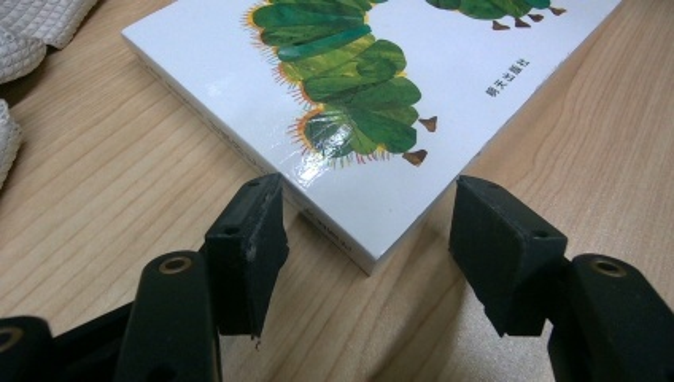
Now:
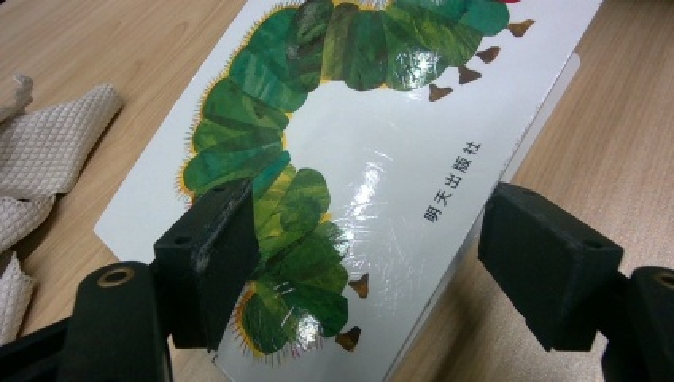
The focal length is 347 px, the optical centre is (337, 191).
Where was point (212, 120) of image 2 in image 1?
out of view
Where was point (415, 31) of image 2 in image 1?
out of view
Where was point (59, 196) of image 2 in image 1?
[51, 50]
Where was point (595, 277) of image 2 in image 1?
on the gripper
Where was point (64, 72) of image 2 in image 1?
out of view
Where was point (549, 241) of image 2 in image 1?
on the gripper
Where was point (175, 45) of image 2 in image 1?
out of view
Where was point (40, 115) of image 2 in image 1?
out of view
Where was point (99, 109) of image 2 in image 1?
out of view
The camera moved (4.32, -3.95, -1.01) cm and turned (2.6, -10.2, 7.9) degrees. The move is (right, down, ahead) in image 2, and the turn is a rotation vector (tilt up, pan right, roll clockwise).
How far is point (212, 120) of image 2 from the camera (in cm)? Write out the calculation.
Match in image 1: out of view, so can't triangulate
Depth by eye ≈ 13.0 cm
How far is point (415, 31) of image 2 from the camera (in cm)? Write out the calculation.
Match in image 1: out of view, so can't triangulate
Depth by eye ≈ 10.6 cm
